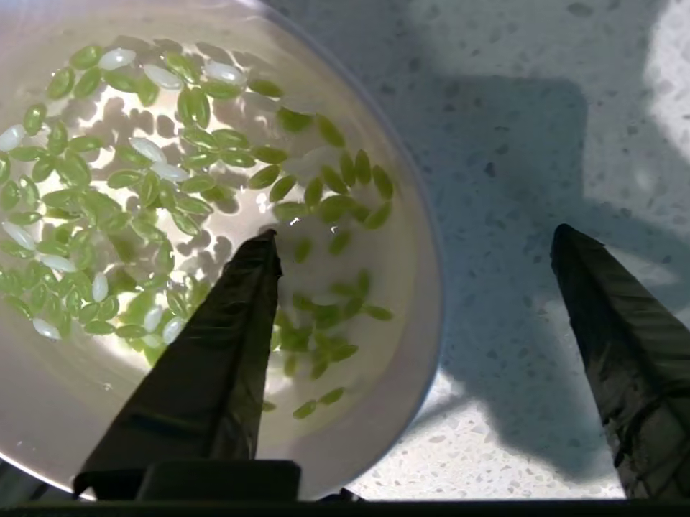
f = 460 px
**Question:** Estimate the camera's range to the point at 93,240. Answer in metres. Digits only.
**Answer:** 0.130

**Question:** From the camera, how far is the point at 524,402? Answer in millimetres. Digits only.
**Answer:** 145

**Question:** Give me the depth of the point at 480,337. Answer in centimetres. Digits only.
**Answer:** 13.8

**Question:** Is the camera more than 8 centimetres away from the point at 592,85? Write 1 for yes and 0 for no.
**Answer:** 1

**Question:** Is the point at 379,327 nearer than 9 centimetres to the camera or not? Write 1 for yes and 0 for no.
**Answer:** 0

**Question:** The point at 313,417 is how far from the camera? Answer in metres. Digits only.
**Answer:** 0.133

